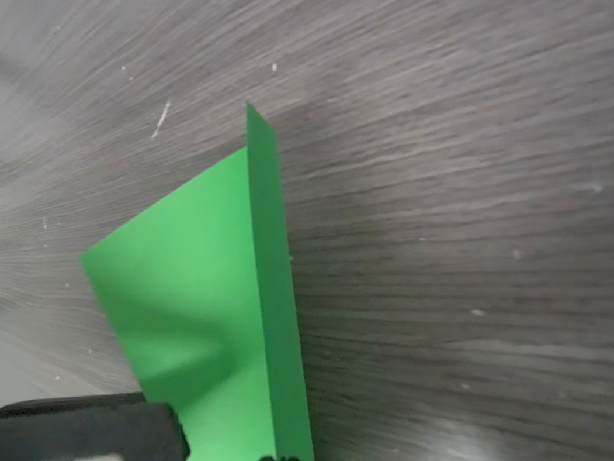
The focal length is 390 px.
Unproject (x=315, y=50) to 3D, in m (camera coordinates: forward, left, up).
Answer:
(0.145, -0.003, 0.060)

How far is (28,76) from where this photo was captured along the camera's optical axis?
0.35 metres

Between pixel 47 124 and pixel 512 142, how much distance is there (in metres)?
0.35

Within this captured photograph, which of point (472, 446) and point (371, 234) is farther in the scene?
point (371, 234)

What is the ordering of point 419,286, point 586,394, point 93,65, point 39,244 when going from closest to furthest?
point 586,394 → point 419,286 → point 93,65 → point 39,244

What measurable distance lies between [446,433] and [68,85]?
323mm

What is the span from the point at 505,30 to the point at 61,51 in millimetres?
322

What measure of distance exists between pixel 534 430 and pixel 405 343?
0.04 m

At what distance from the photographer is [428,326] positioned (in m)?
0.12

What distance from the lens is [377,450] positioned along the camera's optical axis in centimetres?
12.3

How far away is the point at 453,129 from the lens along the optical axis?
113mm

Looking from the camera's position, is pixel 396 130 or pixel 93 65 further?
pixel 93 65

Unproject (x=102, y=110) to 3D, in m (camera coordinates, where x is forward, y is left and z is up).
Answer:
(0.254, 0.134, 0.073)

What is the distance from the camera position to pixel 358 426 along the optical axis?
0.418ft

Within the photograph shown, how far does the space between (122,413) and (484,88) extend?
0.12 metres

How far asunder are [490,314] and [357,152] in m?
0.06

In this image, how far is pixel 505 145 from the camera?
4.12 inches

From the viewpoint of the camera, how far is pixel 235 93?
0.17 m

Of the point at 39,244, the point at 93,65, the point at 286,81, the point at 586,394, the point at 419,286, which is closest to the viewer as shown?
the point at 586,394

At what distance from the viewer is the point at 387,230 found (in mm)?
124

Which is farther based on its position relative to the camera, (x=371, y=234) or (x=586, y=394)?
(x=371, y=234)

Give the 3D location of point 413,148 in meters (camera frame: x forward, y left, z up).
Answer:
(0.120, -0.031, 0.023)

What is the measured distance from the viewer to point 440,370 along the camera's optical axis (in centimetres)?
11.2
